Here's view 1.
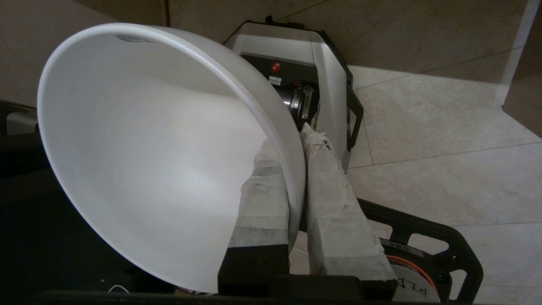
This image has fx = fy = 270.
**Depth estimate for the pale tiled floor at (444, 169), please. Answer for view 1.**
Roughly 104 cm from the viewpoint.

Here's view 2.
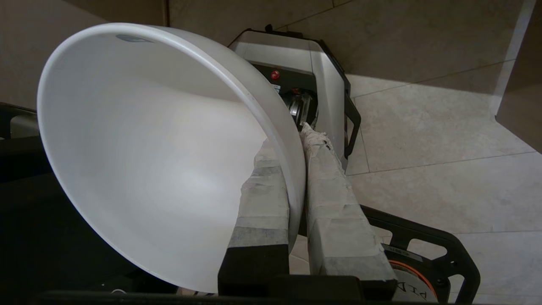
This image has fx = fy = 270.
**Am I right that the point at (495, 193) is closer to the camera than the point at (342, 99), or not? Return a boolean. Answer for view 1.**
false

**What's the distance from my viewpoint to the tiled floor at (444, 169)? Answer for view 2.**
104 cm, roughly.

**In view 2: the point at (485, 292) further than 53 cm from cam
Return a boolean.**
true

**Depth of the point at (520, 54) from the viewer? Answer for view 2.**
Maybe 81 cm.

